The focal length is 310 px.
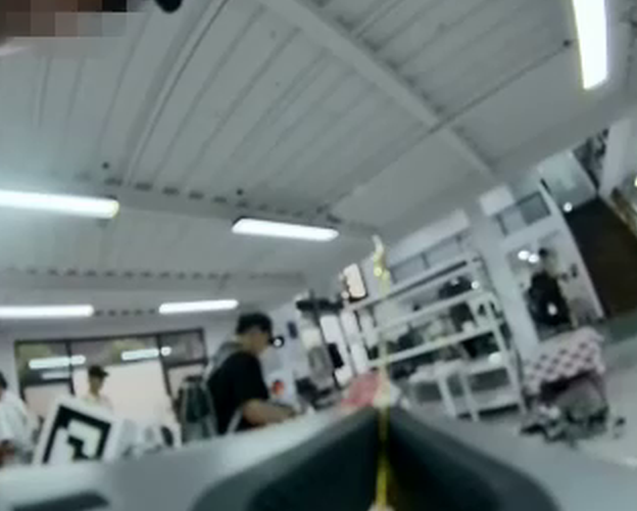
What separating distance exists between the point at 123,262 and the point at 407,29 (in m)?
3.79

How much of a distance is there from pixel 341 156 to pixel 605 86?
291.9 centimetres

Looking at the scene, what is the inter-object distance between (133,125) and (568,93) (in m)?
3.75

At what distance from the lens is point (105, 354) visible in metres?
4.93

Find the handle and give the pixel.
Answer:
[378,487]

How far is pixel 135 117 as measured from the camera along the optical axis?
6.023 feet

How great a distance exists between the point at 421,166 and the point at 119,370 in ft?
19.15

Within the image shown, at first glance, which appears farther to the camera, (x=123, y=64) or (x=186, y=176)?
(x=186, y=176)

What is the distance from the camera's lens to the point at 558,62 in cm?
182.9

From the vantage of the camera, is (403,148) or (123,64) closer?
(123,64)

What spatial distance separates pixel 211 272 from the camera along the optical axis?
4.59 meters

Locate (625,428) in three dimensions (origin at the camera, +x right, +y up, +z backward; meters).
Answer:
(2.037, -1.223, -1.277)

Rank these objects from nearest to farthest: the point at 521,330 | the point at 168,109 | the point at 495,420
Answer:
the point at 168,109, the point at 495,420, the point at 521,330

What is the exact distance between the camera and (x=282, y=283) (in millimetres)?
5363

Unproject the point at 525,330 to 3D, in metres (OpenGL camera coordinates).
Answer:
(2.350, -0.877, -2.954)

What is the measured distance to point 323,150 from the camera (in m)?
2.59

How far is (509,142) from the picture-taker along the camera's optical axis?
2.94 meters

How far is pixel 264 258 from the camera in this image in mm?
4610
